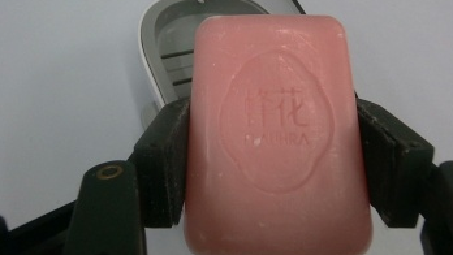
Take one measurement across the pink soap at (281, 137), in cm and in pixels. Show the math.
Real size ≈ 4.5 cm
Edge pixels: (190, 137), (358, 137)
Size in pixels = 358 - 190 = 168 px
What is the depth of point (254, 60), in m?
0.08
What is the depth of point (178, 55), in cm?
13.0
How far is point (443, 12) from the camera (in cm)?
24.1
